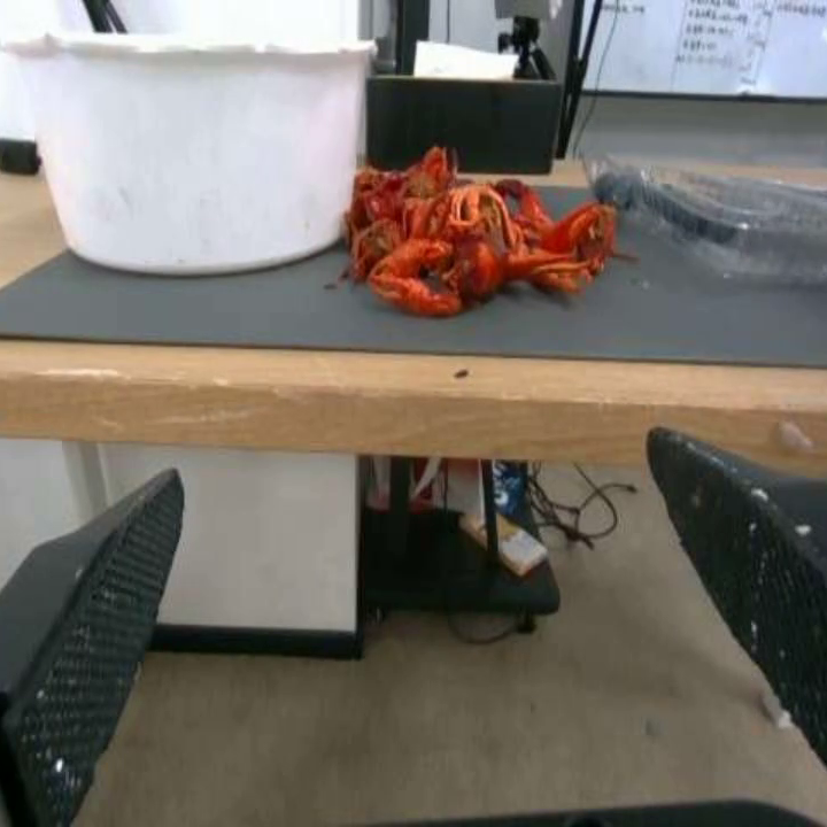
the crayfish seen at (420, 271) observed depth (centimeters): 27.2
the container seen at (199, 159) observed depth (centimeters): 28.5
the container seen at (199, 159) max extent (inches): 7.2
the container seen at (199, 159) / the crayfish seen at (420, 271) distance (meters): 0.122
